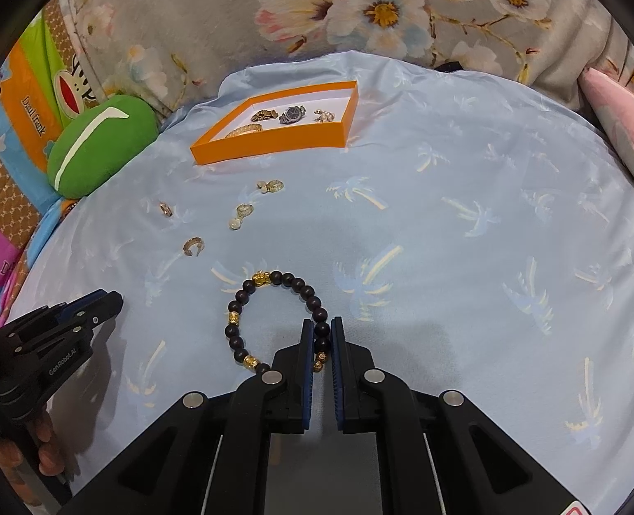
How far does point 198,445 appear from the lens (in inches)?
1.89

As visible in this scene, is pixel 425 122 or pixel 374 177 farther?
pixel 425 122

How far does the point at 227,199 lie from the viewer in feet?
0.762

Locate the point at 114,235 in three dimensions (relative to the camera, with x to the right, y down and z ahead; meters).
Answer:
(-0.259, -0.031, 0.250)

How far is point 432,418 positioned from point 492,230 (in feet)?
0.479

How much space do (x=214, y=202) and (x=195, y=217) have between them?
0.024m

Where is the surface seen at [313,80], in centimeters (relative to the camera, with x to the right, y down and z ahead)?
(-0.9, -35.0, 41.7)

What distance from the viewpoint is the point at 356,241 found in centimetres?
16.6

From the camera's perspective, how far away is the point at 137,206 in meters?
0.281

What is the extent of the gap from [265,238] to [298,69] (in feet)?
1.415

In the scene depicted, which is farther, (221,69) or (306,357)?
(221,69)

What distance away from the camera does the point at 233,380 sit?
0.385ft

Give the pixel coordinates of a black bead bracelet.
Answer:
(256, 314)

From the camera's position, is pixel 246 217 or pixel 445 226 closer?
pixel 445 226

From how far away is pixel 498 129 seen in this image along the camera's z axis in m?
0.260

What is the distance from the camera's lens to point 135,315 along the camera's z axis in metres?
0.158

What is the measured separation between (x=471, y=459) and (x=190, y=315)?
0.541ft

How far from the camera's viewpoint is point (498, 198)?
0.171 metres
